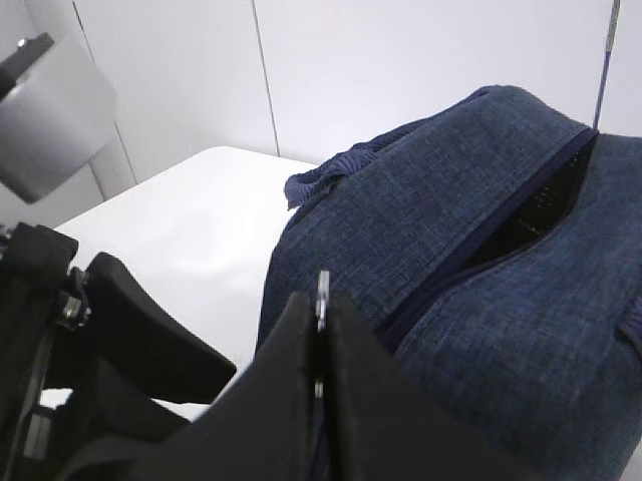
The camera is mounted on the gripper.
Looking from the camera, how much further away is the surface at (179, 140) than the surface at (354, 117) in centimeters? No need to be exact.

25 centimeters

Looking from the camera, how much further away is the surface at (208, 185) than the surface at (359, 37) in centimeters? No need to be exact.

10 centimeters

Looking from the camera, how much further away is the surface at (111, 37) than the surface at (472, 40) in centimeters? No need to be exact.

34 centimeters

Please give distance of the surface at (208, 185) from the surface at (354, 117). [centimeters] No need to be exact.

22 centimeters

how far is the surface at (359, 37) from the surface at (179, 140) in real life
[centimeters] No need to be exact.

43 centimeters

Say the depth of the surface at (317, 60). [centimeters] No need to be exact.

62 centimeters

